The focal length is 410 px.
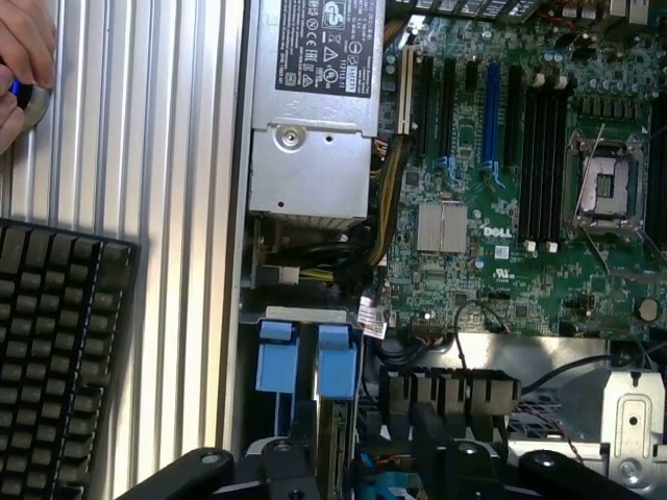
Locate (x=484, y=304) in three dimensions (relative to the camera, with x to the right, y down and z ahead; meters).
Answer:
(0.134, 0.044, 0.361)

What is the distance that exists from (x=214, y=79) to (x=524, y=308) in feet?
1.157

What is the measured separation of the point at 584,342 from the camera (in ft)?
1.278

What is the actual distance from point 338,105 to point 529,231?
0.784ft

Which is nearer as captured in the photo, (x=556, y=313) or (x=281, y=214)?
(x=281, y=214)

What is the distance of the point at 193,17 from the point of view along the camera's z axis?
37.2cm

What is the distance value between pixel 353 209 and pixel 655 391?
0.877 feet

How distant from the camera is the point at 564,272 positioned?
374 mm

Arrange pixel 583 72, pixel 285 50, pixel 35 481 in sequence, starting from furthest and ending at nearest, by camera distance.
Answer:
pixel 583 72 → pixel 35 481 → pixel 285 50

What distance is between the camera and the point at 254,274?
0.236 metres

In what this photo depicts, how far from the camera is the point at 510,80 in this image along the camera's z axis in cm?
36.6

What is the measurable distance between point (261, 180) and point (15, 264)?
0.253 meters

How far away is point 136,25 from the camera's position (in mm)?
368

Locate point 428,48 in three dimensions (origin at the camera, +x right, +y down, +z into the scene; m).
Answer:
(0.085, -0.184, 0.362)

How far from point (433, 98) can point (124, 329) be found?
13.46 inches

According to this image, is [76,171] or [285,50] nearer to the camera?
[285,50]

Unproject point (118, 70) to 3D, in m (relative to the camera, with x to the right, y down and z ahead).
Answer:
(-0.194, -0.167, 0.367)

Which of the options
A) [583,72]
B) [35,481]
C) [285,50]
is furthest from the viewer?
[583,72]

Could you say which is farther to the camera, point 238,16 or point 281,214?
point 238,16

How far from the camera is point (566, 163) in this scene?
371 millimetres

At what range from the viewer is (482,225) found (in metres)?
0.367

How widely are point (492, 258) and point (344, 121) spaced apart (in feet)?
0.721

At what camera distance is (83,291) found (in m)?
0.333
